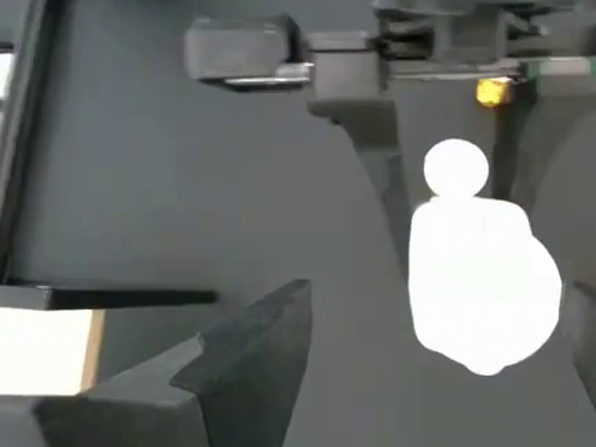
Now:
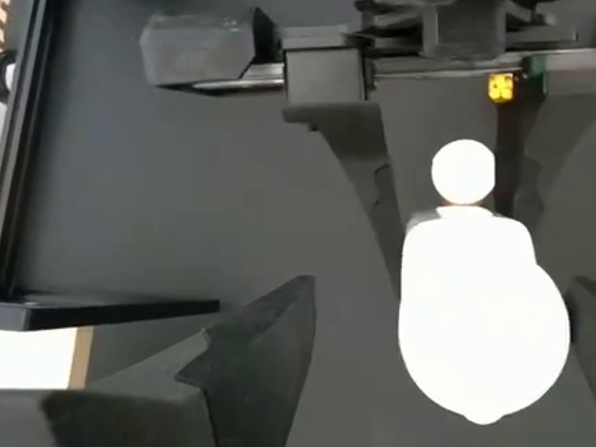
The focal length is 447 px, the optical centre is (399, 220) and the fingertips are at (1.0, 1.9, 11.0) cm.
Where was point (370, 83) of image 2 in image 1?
[384, 82]
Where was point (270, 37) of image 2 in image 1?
[297, 40]
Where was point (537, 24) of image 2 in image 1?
[532, 34]
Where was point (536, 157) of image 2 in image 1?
[529, 151]
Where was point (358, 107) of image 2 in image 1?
[377, 103]
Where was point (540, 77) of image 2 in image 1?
[534, 81]
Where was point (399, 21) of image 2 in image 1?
[416, 28]
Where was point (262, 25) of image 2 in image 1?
[292, 28]
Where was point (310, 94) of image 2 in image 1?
[334, 90]
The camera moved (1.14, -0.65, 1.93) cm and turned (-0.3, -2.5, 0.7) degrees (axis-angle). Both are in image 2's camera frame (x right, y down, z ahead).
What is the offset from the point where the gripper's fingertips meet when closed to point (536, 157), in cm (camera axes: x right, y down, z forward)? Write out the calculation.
Match in image 1: (529, 151)
Lens distortion: small
Corrected for the turn = (529, 151) rotated by (0.3, 2.5, -0.7) degrees = (550, 146)
Shift in x = 550 - 536 = 14 px
Pixels from centre = 550 - 399 = 151 px
Depth = (focal length * move right - pixels from centre * move ahead) / shift = (447 * 1.14 - 151 * 1.93) / 14 = (509.58 - 291.43) / 14 = 218.15 / 14 = 15.6 cm
Right of the camera = (x - centre x) * depth / focal length = (536 - 399) * 15.6 / 447 = 4.8 cm
Down from the camera = (y - centre y) * depth / focal length = (157 - 220) * 15.6 / 447 = -2.2 cm
From the fingertips = (right, down, depth) - fingertips = (4.8, -2.2, 15.6) - (1.0, 1.9, 11.0) = (3.8, -4.1, 4.6) cm
Would closing now pinch that exact spot? no
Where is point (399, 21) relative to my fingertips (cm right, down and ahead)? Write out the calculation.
Match in image 1: (416, 28)
Lens distortion: small
Corrected for the turn = (416, 28) rotated by (0.3, 2.5, -0.7) degrees = (433, 24)
Shift in x = 433 - 399 = 34 px
Pixels from centre = 433 - 399 = 34 px
Depth = (focal length * move right - pixels from centre * move ahead) / shift = (447 * 1.14 - 34 * 1.93) / 34 = (509.58 - 65.62) / 34 = 443.96 / 34 = 13.1 cm
Right of the camera = (x - centre x) * depth / focal length = (399 - 399) * 13.1 / 447 = 0.0 cm
Down from the camera = (y - centre y) * depth / focal length = (21 - 220) * 13.1 / 447 = -5.8 cm
From the fingertips = (right, down, depth) - fingertips = (0.0, -5.8, 13.1) - (1.0, 1.9, 11.0) = (-1.0, -7.7, 2.1) cm
Would closing now pinch that exact spot? no
